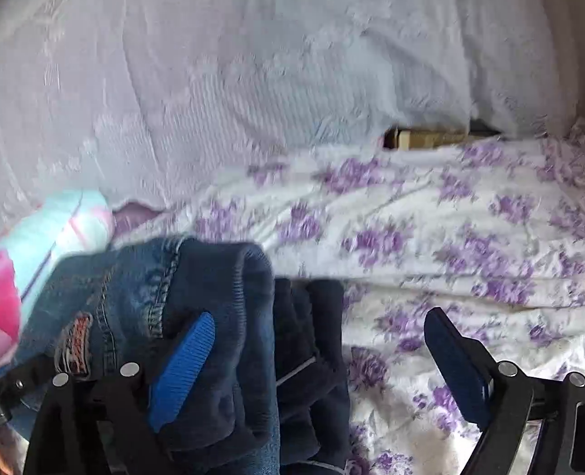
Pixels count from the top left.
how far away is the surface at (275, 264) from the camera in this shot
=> 25.4 cm
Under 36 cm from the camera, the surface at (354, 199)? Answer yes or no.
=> yes
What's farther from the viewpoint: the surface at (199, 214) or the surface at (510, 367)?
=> the surface at (199, 214)
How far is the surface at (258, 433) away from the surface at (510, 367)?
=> 9.3 cm
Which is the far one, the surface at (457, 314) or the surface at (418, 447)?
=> the surface at (457, 314)
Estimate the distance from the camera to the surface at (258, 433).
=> 9.0 cm
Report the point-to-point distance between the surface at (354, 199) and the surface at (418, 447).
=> 22.0 cm
